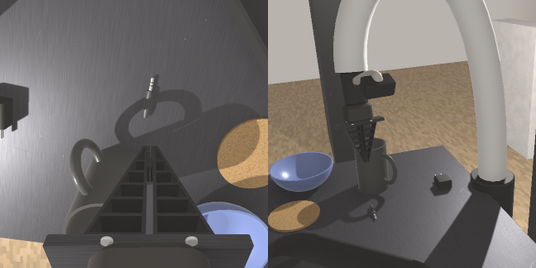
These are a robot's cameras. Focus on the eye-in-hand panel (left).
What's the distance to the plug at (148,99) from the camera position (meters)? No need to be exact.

Depth: 0.25 m.

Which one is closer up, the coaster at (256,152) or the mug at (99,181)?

That's the mug.

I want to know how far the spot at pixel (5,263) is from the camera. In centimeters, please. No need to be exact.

150 cm, roughly.

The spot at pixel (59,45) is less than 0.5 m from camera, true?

Yes

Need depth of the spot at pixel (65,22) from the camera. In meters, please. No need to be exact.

Maybe 0.23 m.

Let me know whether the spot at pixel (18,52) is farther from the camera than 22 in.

No

